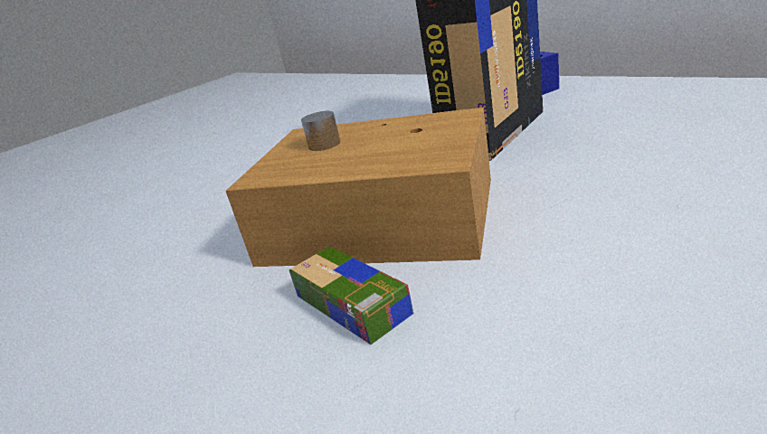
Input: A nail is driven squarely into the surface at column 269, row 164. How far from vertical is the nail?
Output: ~0°
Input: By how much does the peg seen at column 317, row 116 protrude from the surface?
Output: ~2 cm
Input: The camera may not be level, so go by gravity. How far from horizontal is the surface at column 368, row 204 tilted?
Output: ~90°
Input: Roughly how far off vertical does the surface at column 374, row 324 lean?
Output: ~0°
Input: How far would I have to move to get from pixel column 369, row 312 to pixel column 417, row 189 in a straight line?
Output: ~8 cm
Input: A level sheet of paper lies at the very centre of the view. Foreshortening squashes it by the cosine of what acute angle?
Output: ~63°
